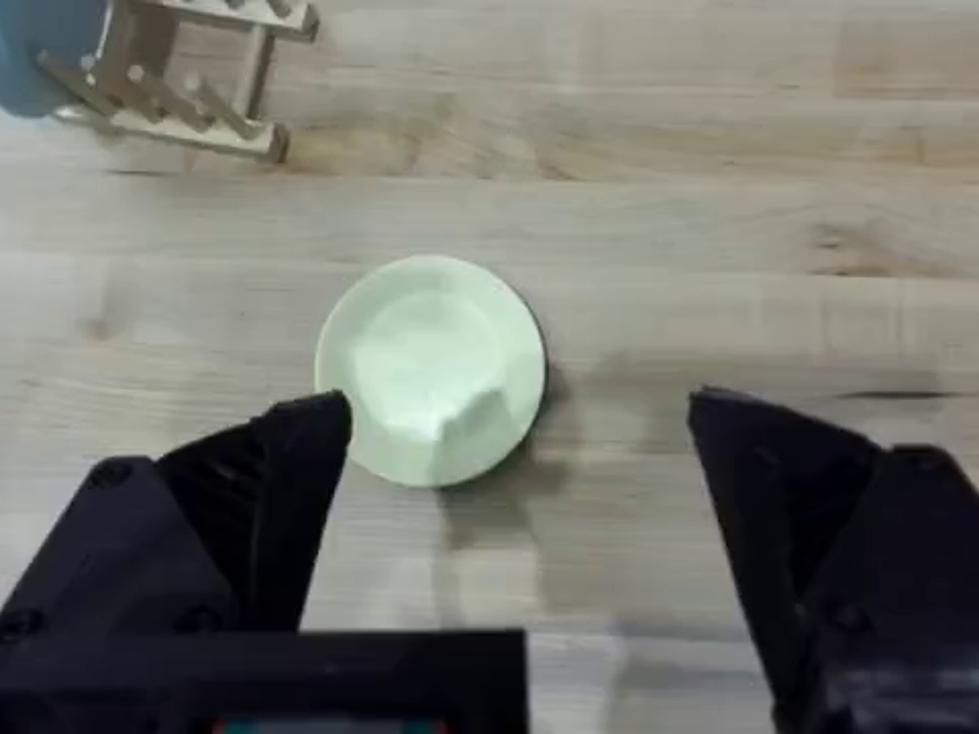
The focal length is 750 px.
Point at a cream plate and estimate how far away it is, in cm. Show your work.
Pixel: (431, 368)
Edge pixels: (384, 265), (482, 473)
Size in the image = sqrt((482 - 384)^2 + (473 - 265)^2) = 230 px
Physical size: about 11.5 cm
Distance = focal length * physical size / size in the image = 750 * 11.5 / 230 = 37.5 cm
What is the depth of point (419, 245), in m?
0.383
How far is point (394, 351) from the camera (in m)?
0.373
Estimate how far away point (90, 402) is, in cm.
38.6
